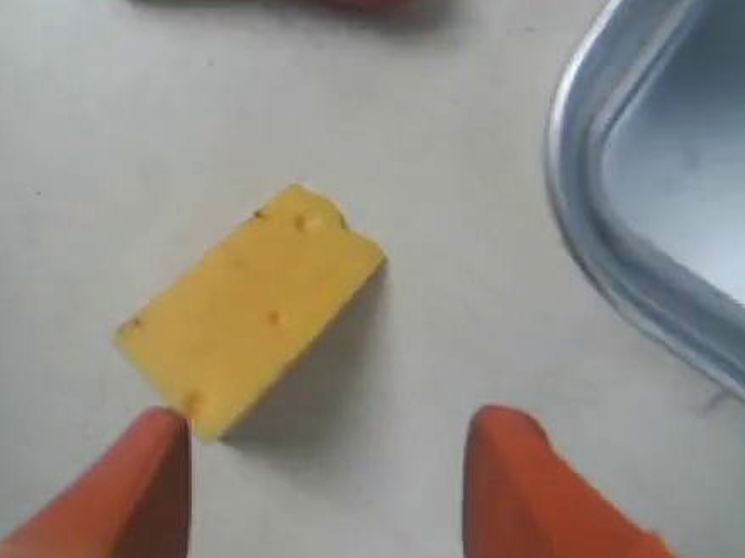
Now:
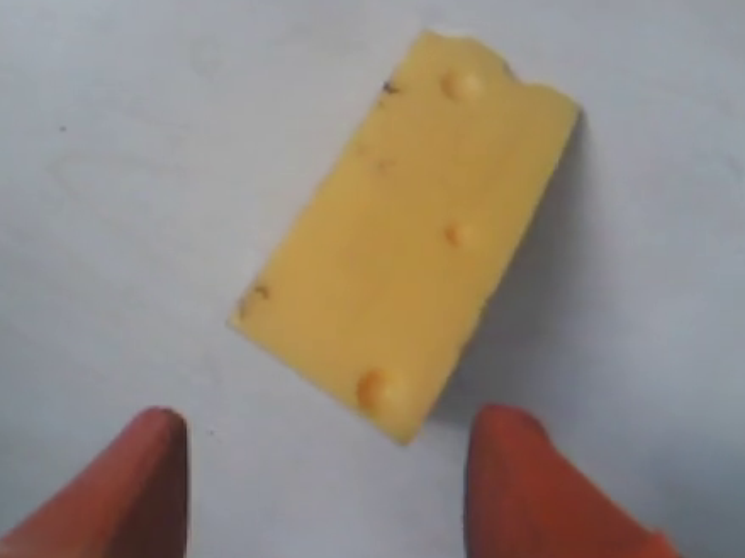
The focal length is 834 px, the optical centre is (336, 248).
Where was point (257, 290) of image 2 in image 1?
[134, 322]
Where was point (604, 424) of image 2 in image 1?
[368, 483]
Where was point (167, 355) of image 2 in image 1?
[72, 373]
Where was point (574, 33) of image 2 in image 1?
[390, 208]
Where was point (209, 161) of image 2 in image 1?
[136, 240]
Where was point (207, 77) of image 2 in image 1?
[148, 183]
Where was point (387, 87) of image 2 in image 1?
[257, 213]
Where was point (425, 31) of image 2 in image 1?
[295, 185]
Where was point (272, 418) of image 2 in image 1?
hidden
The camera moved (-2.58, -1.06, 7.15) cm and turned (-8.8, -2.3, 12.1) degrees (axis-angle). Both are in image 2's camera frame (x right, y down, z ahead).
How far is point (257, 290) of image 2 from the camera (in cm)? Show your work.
Same point in image 1: (134, 322)
Lens distortion: small
Corrected for the turn = (134, 322) rotated by (8.8, 2.3, -12.1) degrees = (176, 231)
Parallax in x = 176 - 257 = -81 px
Pixels from centre = 176 - 336 = -160 px
Depth = (focal length · move right - pixels from centre · move ahead) / parallax = (834 · (-2.58) - (-160) · 7.15) / (-81) = (-2151.72 - (-1144)) / (-81) = -1007.72 / (-81) = 12.4 cm
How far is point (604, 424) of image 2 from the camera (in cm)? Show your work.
Same point in image 1: (368, 483)
Lens distortion: small
Corrected for the turn = (368, 483) rotated by (8.8, 2.3, -12.1) degrees = (434, 336)
Parallax in x = 434 - 604 = -170 px
Pixels from centre = 434 - 336 = 98 px
Depth = (focal length · move right - pixels from centre · move ahead) / parallax = (834 · (-2.58) - 98 · 7.15) / (-170) = (-2151.72 - 700.7) / (-170) = -2852.42 / (-170) = 16.8 cm
